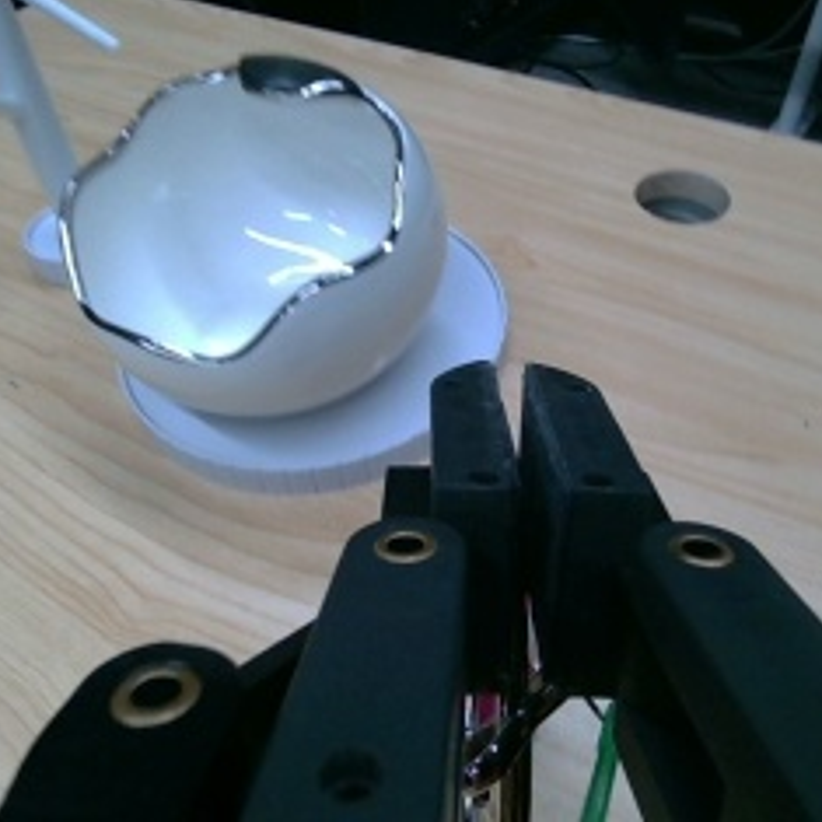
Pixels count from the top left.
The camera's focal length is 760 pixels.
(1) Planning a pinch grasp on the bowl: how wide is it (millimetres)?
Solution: approximately 126 millimeters
